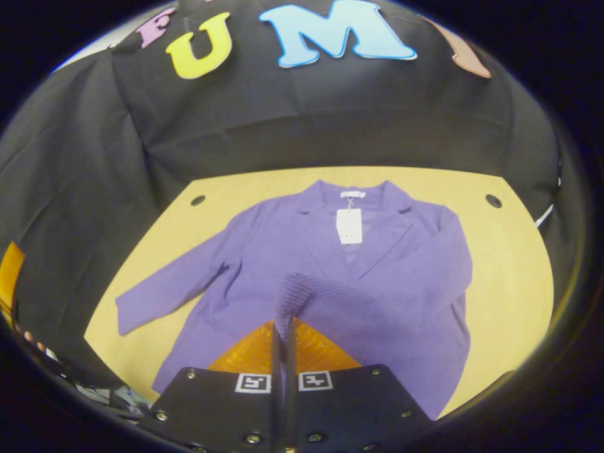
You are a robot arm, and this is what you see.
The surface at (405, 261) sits 27.5 centimetres from the camera.
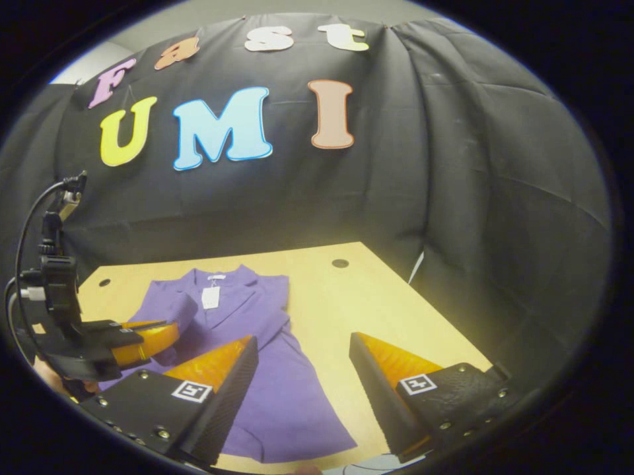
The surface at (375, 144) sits 70.8 centimetres from the camera.
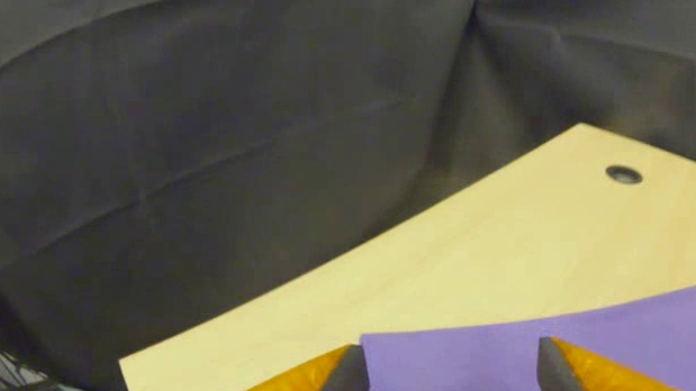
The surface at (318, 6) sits 73.4 centimetres from the camera.
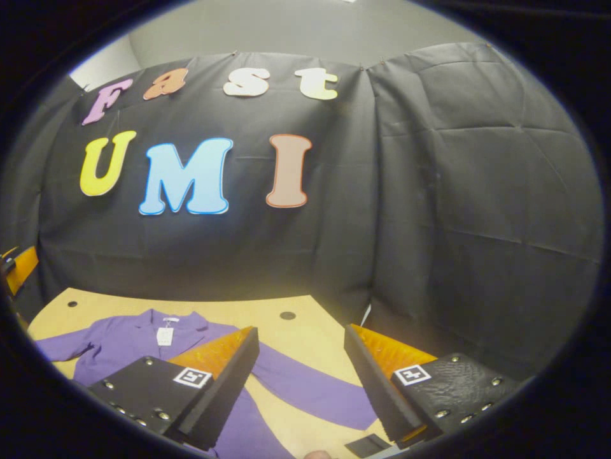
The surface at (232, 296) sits 72.6 centimetres from the camera.
